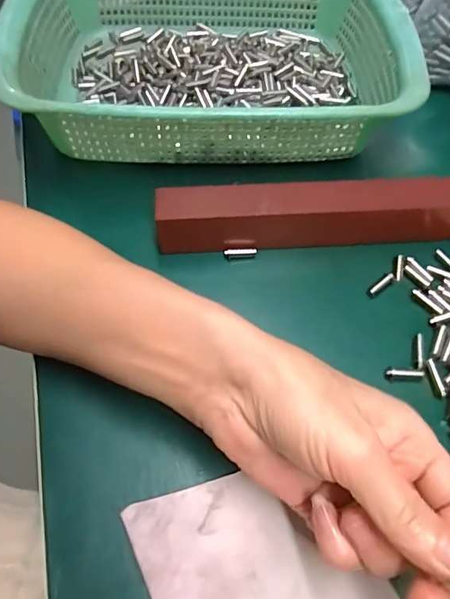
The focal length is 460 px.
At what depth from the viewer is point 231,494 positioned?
0.24m

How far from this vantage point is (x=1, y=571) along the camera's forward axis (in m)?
0.36

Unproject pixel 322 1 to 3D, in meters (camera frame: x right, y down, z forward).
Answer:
(0.095, -0.290, 0.396)

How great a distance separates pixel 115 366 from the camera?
9.00 inches

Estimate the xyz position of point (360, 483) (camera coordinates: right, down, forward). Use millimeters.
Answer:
(49, 61, 174)

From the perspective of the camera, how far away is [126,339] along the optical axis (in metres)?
0.22

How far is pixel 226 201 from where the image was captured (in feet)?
0.92

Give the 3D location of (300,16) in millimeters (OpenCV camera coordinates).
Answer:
(76, -282, 408)

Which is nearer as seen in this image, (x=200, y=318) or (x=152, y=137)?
(x=200, y=318)

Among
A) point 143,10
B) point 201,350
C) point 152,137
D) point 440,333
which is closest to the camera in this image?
point 201,350

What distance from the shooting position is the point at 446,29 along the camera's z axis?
0.35 metres

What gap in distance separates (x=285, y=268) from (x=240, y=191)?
62 mm

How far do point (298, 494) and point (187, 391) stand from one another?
0.211 feet

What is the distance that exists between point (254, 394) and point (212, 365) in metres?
0.02

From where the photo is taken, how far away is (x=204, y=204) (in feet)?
0.92

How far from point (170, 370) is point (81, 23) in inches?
13.78

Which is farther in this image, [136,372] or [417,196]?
[417,196]

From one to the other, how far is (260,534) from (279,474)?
0.135 feet

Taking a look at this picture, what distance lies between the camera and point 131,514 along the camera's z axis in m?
0.23

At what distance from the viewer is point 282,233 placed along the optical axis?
29.9 cm

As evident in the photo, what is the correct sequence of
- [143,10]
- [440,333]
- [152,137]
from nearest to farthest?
[440,333] < [152,137] < [143,10]

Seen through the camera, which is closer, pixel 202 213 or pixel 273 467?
pixel 273 467
